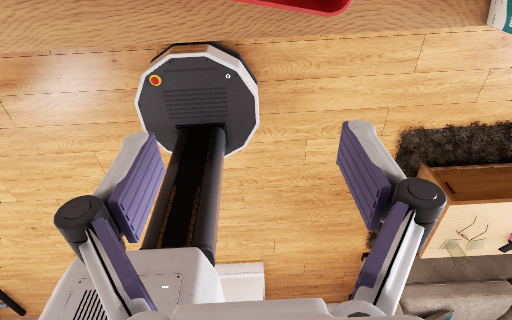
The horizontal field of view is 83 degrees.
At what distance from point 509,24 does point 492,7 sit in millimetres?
52

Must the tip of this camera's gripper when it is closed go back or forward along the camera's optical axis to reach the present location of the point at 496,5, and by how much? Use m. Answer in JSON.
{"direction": "forward", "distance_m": 0.371}

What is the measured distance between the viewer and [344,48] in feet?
4.596

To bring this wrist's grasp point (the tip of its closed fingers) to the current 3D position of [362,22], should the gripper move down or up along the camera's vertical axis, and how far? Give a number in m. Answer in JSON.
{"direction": "up", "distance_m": 0.251}

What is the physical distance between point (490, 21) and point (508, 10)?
0.045m

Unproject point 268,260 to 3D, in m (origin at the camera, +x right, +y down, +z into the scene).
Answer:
(0.109, 0.879, 2.519)

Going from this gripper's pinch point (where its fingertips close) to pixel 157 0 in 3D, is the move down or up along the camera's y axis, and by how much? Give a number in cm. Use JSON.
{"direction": "up", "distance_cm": 27.4}

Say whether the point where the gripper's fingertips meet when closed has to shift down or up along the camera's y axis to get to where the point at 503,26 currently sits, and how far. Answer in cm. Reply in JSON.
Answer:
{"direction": "up", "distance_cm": 22.9}

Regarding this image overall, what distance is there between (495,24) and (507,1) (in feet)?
0.144

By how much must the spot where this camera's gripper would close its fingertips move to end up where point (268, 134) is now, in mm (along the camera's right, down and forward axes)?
(77, -147, 1562)

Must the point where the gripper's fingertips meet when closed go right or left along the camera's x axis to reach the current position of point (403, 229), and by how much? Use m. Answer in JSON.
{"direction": "right", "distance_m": 0.046}

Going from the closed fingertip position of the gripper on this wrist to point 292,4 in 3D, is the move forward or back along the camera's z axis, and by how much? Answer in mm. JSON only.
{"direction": "forward", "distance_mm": 276}

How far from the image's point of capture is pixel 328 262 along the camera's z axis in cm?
256.8

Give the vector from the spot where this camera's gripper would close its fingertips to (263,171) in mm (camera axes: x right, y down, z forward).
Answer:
(52, 79, 1740)

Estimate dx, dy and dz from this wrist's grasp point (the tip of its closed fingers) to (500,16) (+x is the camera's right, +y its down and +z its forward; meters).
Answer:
(0.432, -0.248, 0.368)

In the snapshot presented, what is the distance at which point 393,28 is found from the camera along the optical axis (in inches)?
21.33

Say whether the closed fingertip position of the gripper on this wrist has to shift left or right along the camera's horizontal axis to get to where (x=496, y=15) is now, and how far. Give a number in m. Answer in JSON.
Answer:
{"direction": "right", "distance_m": 0.431}

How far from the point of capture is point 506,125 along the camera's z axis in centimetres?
170.4

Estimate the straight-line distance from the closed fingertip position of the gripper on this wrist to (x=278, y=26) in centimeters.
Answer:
46.8

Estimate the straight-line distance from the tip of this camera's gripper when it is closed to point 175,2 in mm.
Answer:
477
